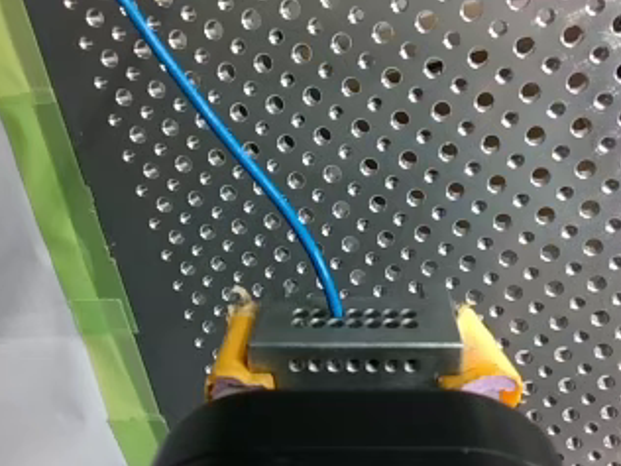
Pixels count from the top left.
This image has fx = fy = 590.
- i need the depth for pixel (8, 333)
- ~16.3 in.
- i need the depth for the connector at (354, 343)
- ~4.5 in.
- i need the depth for pixel (57, 378)
- ~16.5 in.
- i need the depth for pixel (12, 295)
- ~15.7 in.
- i need the depth for pixel (230, 83)
- ~12.0 in.
- i need the depth for pixel (289, 42)
- ~11.3 in.
